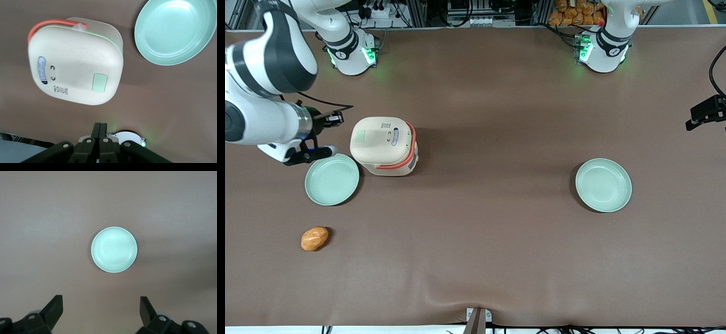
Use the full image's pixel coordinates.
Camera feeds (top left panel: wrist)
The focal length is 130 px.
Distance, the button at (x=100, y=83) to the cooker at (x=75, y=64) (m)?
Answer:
Around 0.058 m
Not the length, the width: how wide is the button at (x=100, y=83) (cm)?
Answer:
Around 2.6 cm
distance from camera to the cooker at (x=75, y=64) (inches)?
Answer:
Around 9.4 in
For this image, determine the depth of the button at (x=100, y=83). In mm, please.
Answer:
Around 257 mm
